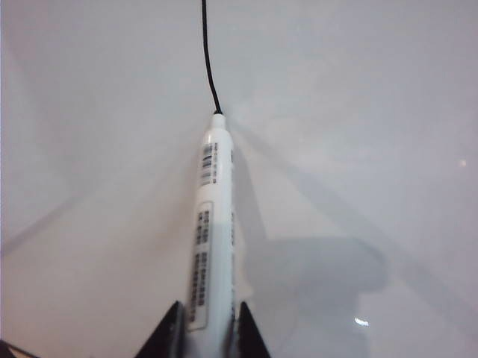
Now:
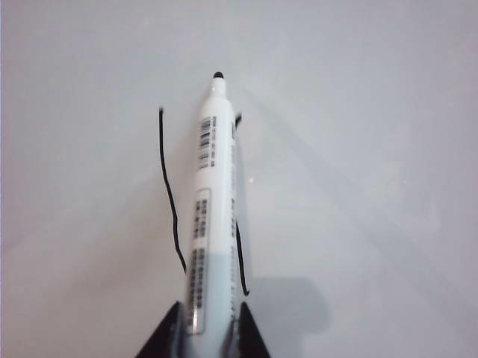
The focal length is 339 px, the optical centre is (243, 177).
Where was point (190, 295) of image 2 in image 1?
on the gripper
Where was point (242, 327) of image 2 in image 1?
on the gripper
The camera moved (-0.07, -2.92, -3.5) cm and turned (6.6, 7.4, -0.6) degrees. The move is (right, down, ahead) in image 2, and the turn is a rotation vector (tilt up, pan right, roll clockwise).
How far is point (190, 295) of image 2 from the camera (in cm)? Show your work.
Match in image 1: it moves with the camera, so can't triangulate
Depth: about 9.7 cm
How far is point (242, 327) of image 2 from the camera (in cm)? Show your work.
Match in image 1: it moves with the camera, so can't triangulate
Depth: about 8.4 cm
